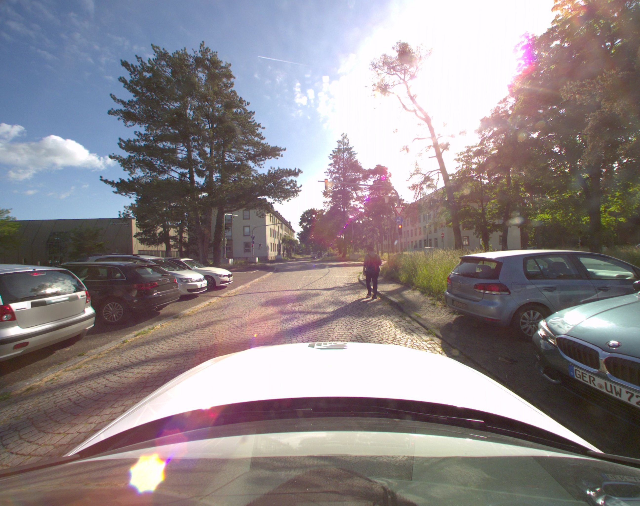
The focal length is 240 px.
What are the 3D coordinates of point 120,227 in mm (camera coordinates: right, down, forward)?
(-43482, -5005, 50928)

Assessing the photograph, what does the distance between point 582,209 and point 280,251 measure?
62.6 metres

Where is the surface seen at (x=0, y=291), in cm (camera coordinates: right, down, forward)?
(-433, 53, 320)

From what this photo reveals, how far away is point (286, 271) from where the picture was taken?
21319mm

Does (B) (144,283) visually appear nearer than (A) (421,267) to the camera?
Yes

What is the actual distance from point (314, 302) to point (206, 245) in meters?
20.2

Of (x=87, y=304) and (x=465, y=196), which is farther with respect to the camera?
(x=465, y=196)

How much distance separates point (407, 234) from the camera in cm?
7662

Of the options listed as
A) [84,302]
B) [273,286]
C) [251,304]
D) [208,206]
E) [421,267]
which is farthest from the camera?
[208,206]

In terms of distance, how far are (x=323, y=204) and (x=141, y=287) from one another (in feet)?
142

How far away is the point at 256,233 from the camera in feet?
170

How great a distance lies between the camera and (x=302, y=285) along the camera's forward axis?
452 inches

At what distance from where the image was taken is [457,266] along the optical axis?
5.11 meters

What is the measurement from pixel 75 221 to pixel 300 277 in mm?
62539

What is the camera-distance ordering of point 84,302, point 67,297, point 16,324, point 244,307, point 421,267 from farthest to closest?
point 421,267 → point 244,307 → point 84,302 → point 67,297 → point 16,324

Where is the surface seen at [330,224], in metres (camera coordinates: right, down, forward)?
(1.15, -5.32, 48.40)

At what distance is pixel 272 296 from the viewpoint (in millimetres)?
8697

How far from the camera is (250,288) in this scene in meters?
11.4

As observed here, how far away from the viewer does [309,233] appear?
191ft

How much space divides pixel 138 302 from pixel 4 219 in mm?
42069

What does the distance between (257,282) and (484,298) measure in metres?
12.0

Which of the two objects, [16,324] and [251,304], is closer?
[16,324]

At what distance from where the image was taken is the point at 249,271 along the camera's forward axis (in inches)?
842
